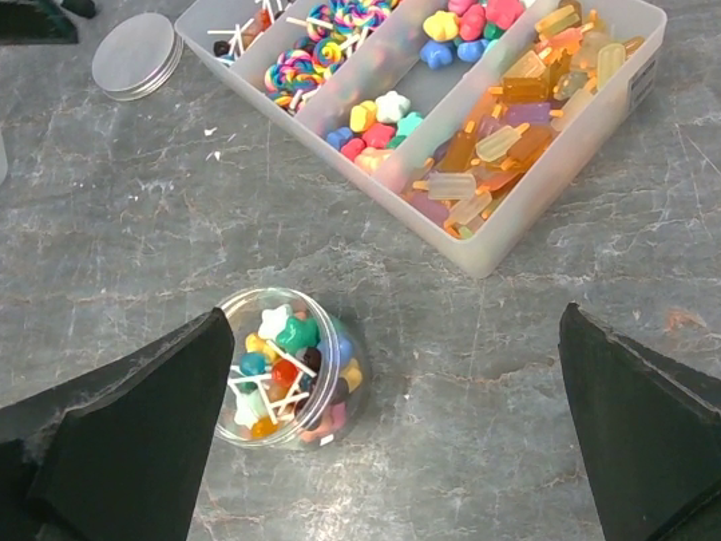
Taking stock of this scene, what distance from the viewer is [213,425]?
13.8 centimetres

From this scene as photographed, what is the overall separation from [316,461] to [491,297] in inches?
5.39

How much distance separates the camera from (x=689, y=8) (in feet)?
1.152

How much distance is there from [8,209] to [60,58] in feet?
0.511

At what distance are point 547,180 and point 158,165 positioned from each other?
11.82 inches

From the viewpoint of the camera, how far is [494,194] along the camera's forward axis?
32.7 cm

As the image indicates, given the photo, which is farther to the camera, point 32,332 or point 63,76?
point 63,76

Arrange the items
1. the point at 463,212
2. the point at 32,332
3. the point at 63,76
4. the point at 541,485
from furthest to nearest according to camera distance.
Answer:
the point at 63,76, the point at 32,332, the point at 463,212, the point at 541,485

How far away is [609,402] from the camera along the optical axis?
11.1 cm

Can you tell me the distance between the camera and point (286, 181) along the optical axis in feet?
1.348

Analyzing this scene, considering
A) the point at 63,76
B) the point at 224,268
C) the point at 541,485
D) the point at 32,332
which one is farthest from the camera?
the point at 63,76

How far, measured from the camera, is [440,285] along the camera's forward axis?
1.131 ft

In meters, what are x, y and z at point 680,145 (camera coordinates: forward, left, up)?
(0.324, -0.187, 0.073)

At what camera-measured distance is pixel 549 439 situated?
29.5 centimetres

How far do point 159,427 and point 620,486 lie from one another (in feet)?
0.282

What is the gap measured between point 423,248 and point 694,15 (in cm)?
22.9

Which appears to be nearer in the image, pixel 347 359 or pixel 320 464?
pixel 347 359

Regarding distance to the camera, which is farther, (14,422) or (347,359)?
(347,359)

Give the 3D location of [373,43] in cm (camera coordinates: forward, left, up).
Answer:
(36.6, -0.9, 14.5)

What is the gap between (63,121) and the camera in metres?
0.516

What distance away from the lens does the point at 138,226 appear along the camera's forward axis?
0.443 m

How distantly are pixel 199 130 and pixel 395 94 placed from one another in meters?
0.167

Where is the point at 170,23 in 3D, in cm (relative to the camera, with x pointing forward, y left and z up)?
(51.5, 16.7, 21.8)
